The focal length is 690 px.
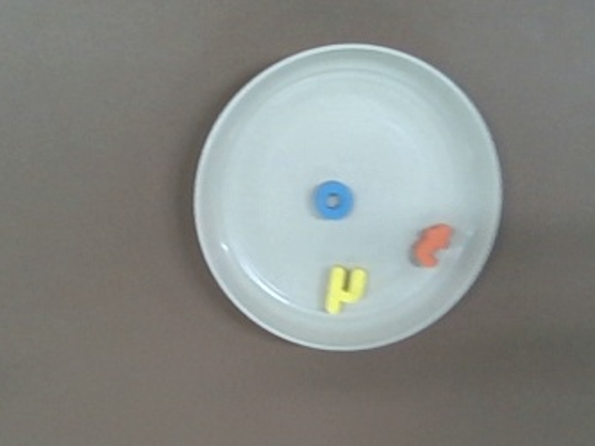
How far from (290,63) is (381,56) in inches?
2.22

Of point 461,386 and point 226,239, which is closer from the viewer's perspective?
point 226,239

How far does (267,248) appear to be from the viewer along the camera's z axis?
46.8 centimetres

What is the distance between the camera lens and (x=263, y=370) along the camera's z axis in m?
0.489

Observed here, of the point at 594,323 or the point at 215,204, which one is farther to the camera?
the point at 594,323

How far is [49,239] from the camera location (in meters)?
0.460

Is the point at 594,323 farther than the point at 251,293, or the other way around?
the point at 594,323

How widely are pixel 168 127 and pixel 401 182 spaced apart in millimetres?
157

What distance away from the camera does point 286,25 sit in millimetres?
448

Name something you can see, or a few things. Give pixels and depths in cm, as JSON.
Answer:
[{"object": "beige plate", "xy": [315, 107], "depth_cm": 45.2}]

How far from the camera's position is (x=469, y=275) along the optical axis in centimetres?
46.6

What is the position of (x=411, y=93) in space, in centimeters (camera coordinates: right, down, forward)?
(7.3, -8.1, 44.8)

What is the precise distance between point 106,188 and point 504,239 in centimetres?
27.4

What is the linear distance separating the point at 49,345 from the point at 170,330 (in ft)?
0.276

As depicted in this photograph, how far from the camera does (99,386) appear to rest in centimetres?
48.1

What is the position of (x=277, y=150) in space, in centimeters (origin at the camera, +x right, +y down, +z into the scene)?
(-1.3, -4.6, 45.5)

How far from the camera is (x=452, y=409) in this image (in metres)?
0.506

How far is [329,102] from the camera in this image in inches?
17.81
